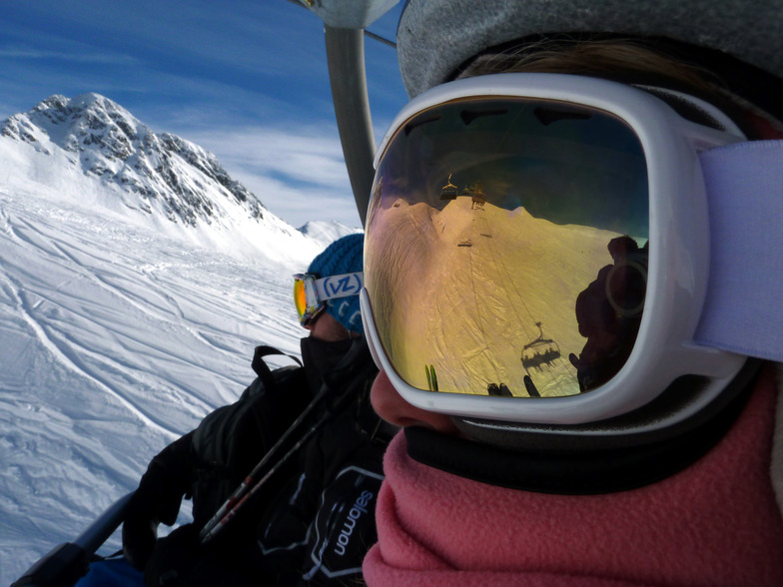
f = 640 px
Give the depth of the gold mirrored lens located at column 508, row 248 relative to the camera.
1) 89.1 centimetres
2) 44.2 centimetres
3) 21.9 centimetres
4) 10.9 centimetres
3) 21.9 centimetres

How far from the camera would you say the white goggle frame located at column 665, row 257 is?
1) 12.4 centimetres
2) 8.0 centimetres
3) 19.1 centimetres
3) 19.1 centimetres

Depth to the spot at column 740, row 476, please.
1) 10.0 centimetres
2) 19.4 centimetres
2) 19.4 centimetres

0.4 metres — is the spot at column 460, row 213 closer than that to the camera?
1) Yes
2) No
1) Yes

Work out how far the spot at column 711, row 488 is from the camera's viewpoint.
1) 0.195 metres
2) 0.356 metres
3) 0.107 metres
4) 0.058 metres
1) 0.195 metres

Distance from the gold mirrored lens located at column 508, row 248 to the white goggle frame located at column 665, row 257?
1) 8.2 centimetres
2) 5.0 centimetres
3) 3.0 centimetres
2) 5.0 centimetres

